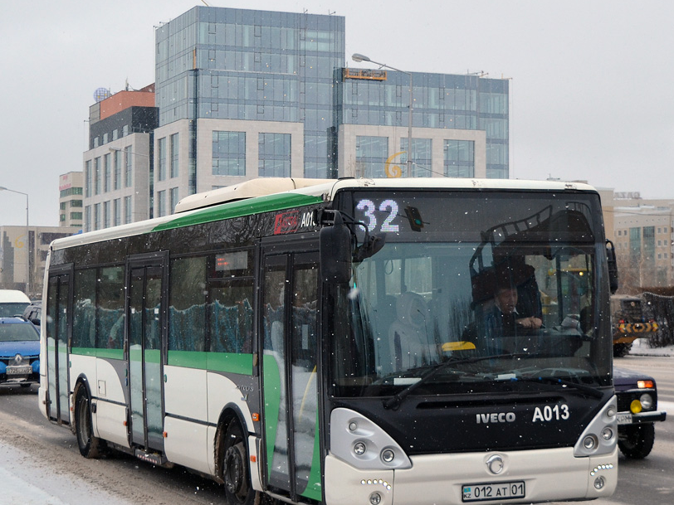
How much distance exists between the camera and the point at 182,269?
10.7 meters

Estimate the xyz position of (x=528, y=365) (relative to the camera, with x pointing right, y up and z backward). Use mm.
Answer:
(1374, -811, -7767)

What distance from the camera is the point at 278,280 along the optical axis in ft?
28.3

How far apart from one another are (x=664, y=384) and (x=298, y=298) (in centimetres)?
1777

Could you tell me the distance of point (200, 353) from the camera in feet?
33.0

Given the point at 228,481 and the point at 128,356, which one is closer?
the point at 228,481

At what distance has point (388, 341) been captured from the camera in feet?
24.7

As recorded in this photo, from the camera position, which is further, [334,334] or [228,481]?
[228,481]

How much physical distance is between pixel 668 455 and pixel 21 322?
1726 centimetres

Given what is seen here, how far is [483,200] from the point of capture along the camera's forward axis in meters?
8.02

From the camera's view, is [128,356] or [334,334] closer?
[334,334]

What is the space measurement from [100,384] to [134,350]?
1.47 m

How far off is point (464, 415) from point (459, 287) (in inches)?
35.6

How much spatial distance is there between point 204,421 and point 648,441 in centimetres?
543

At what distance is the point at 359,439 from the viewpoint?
7.44 metres

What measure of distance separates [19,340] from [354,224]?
62.4ft

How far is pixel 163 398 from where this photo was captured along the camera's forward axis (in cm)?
1103

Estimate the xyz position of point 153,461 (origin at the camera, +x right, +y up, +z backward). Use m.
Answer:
(-1.91, -2.18, -11.39)

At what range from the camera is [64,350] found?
14757mm

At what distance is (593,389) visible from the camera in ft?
25.8

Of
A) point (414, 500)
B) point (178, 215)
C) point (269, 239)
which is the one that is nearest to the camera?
point (414, 500)

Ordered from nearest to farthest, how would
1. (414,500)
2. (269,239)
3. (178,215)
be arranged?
(414,500), (269,239), (178,215)

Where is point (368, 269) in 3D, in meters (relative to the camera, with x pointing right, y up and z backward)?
(0.22, -0.12, -7.64)
